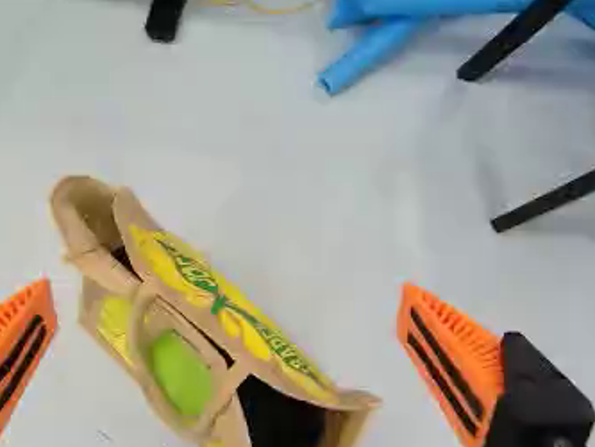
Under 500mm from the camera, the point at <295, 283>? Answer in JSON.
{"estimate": false}

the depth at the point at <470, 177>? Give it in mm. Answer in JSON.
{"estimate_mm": 952}

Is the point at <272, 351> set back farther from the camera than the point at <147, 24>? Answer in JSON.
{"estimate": false}

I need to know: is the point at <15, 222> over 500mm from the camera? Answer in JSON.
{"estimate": true}

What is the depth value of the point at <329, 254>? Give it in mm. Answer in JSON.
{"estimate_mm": 848}

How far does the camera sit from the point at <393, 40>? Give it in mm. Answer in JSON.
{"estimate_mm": 924}

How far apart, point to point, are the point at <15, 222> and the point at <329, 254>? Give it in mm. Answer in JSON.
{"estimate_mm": 619}

